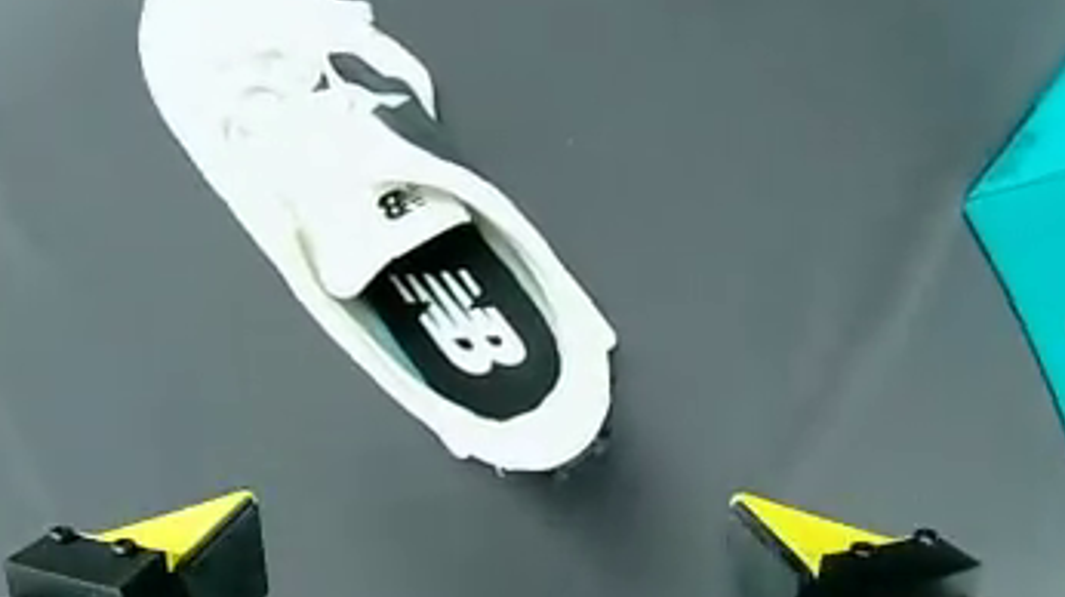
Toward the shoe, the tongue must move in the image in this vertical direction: up.
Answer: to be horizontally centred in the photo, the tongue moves right.
